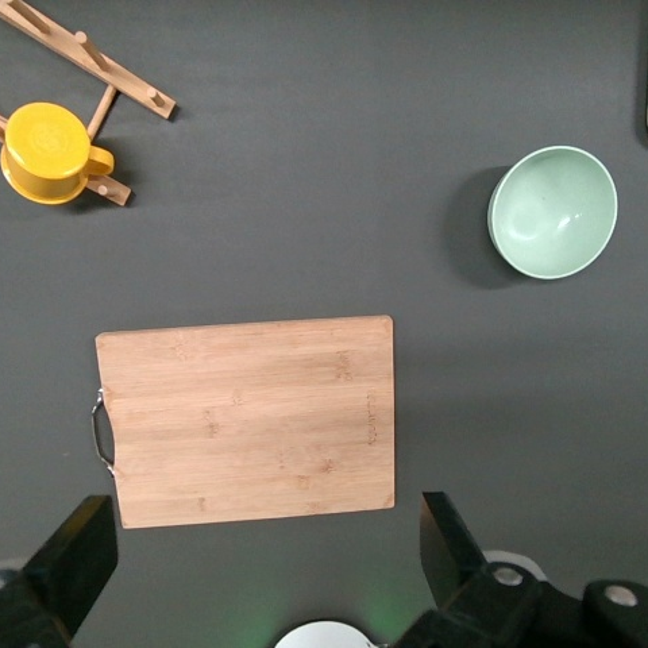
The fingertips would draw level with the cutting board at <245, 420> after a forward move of 44 centimeters.
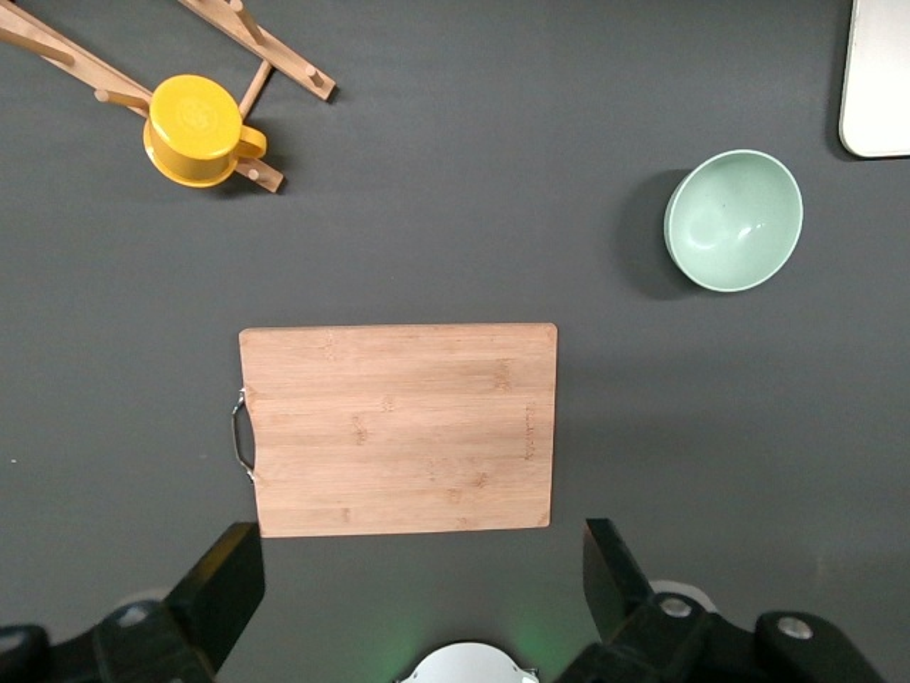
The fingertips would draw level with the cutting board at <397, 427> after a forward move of 43 centimeters.
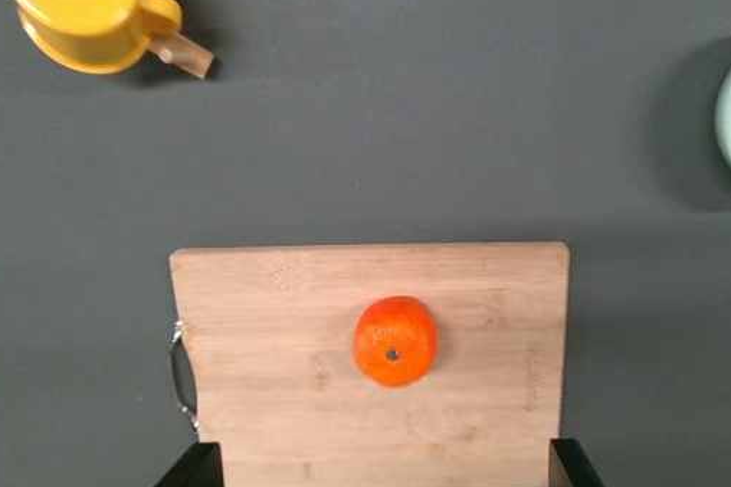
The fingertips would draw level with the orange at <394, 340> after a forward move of 26 centimeters.
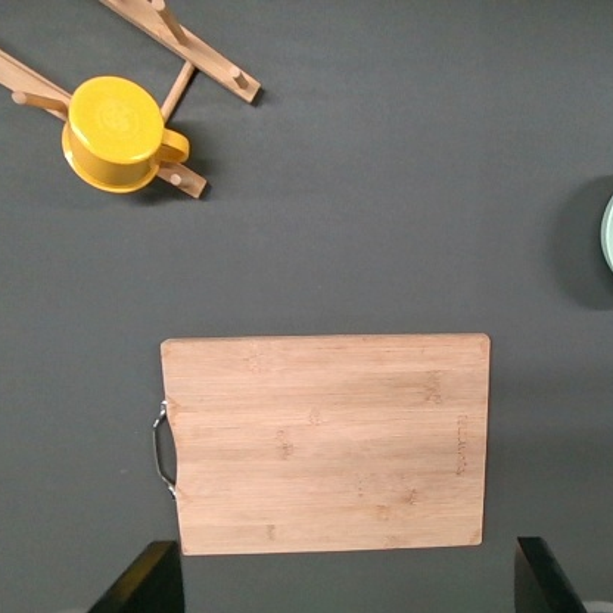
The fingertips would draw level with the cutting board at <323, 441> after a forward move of 43 centimeters.
